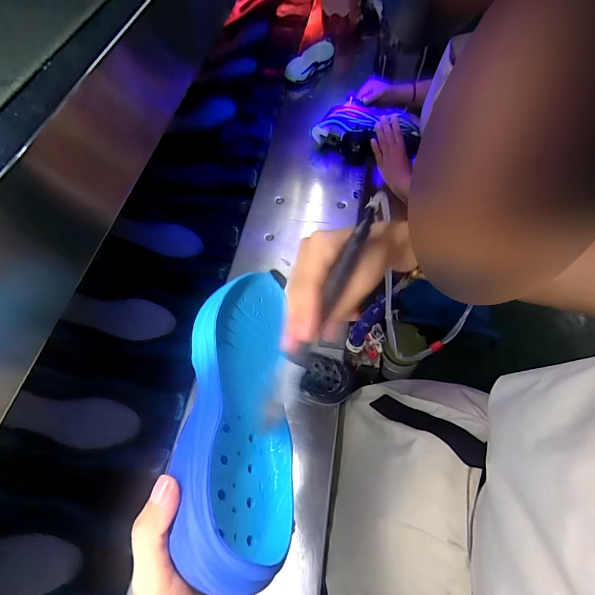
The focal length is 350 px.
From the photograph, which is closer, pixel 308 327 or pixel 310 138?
pixel 308 327

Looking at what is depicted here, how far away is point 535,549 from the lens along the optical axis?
0.198 m

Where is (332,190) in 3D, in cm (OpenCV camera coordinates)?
(8.0, -24.4, 79.6)

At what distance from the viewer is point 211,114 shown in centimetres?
99.0

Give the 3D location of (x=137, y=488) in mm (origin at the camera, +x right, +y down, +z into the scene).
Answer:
(-250, 299, 543)

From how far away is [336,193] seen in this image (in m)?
0.789

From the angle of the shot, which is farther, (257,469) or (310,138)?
(310,138)

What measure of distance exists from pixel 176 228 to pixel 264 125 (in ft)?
1.589

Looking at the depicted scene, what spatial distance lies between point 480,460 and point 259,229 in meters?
0.566

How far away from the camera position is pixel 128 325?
2.115ft

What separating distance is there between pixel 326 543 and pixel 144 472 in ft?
0.986

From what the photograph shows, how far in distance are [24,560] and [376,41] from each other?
6.269 ft

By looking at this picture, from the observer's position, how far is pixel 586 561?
6.38 inches

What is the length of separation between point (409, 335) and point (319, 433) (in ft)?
0.758

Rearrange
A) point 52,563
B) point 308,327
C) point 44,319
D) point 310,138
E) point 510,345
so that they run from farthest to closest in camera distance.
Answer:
point 510,345 > point 310,138 > point 44,319 > point 52,563 > point 308,327

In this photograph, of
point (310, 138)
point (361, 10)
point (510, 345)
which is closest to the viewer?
point (310, 138)

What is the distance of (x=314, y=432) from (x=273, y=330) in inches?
9.61

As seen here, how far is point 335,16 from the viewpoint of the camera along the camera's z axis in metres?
1.401

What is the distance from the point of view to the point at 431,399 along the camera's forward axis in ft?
1.513

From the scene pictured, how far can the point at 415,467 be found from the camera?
1.267 feet

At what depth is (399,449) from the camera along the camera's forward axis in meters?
0.420

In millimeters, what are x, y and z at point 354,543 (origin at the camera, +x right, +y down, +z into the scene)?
(69, 296, 419)

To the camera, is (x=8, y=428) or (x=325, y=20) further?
(x=325, y=20)
